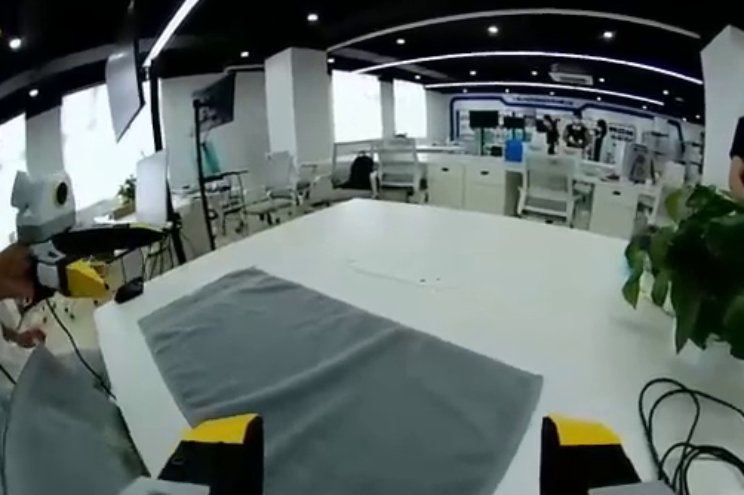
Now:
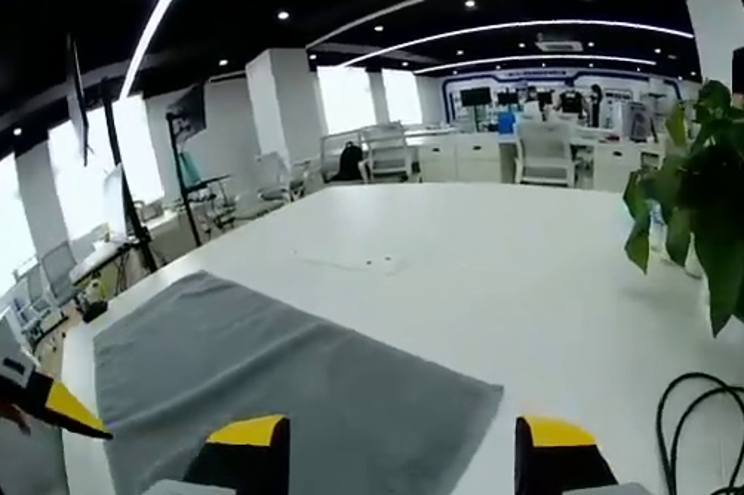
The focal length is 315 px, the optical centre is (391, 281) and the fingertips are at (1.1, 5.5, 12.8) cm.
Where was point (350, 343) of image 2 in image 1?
[429, 344]
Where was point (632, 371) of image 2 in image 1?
[619, 372]
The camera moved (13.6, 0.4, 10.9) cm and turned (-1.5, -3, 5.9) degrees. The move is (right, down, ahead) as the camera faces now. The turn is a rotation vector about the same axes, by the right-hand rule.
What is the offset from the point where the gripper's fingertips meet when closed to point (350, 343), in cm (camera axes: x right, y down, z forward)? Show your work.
Match in image 1: (429, 344)
Lens distortion: small
Without the rotation = (429, 344) rotated by (1.5, 3, -5.9) degrees = (452, 331)
Parallax in x = 452 − 350 = 102 px
Pixels from centre = 452 − 391 = 61 px
Depth = (focal length × move right − pixels from centre × move ahead) ÷ parallax = (315 × 13.6 − 61 × 10.9) ÷ 102 = (4284 − 664.9) ÷ 102 = 3619.1 ÷ 102 = 35.5 cm
Right of the camera = (x − centre x) × depth ÷ focal length = (350 − 391) × 35.5 ÷ 315 = -4.6 cm
Down from the camera = (y − centre y) × depth ÷ focal length = (343 − 281) × 35.5 ÷ 315 = 7.0 cm
Offset = (right, down, depth) − fingertips = (-4.6, 7.0, 35.5) − (1.1, 5.5, 12.8) = (-5.7, 1.5, 22.7) cm
Between the fingers? no
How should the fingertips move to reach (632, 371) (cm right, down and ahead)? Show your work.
Match in image 1: (619, 372)
Lens distortion: too large to triangulate
Depth by eye ≈ 23.0 cm
Right of the camera ≈ 23.3 cm
Down from the camera ≈ 8.7 cm
Offset = (right, down, depth) − fingertips = (23.3, 8.7, 23.0) − (1.1, 5.5, 12.8) = (22.2, 3.2, 10.2) cm
Between the fingers? no
